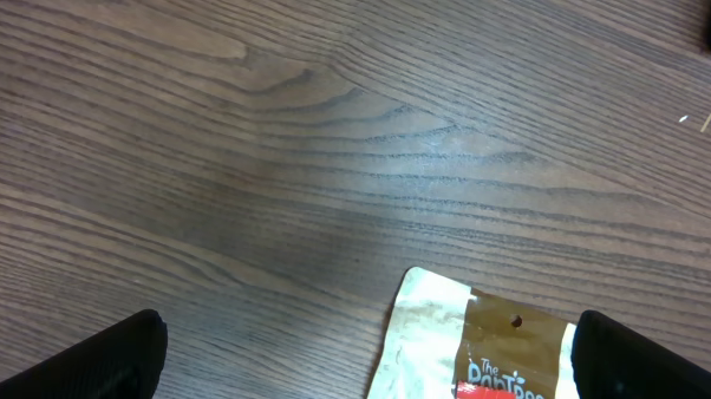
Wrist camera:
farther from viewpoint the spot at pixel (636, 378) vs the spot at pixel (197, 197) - The spot at pixel (197, 197)
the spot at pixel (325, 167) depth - 0.233m
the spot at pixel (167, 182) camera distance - 0.229m
